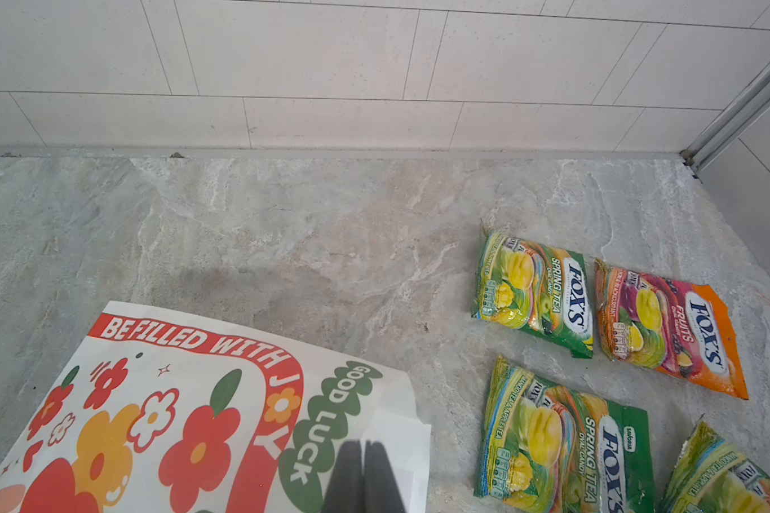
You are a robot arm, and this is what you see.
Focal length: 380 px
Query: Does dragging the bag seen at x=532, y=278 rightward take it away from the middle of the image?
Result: Yes
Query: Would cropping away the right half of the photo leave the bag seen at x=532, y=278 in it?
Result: No
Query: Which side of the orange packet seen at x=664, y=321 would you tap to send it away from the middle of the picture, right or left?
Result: Left
